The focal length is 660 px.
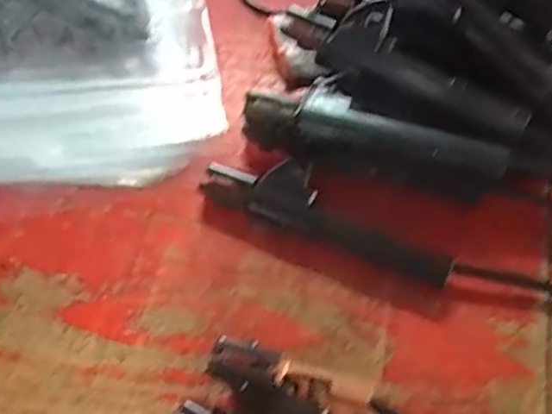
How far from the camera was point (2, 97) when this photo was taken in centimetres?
56.2

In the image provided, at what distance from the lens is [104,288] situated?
494mm

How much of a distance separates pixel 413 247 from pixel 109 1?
333 mm

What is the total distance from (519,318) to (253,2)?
15.15 inches

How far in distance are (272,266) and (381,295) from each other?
84 millimetres

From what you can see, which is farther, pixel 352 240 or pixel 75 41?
pixel 75 41

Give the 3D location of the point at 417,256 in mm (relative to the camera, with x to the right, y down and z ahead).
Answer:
(106, 37, 489)

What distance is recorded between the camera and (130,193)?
53.7 cm

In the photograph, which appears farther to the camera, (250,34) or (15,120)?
(250,34)

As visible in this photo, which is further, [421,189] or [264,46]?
[264,46]

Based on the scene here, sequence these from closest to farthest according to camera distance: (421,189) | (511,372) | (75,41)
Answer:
(511,372)
(421,189)
(75,41)

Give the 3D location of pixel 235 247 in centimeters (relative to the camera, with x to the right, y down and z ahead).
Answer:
(-3.1, 3.1, 50.1)

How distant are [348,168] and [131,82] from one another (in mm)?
217

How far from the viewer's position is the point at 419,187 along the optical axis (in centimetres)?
50.3

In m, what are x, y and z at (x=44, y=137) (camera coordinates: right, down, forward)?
(-0.190, -0.057, 0.548)

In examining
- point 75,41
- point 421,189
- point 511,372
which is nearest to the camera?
point 511,372

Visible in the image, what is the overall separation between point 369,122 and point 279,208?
9.4 centimetres

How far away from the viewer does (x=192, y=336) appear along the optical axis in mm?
472

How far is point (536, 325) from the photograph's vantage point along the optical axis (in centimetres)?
46.5

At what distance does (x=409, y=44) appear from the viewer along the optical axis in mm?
491

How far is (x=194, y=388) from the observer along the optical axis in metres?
0.45

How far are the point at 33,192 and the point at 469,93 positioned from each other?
0.35 meters

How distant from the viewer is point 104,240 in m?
0.51
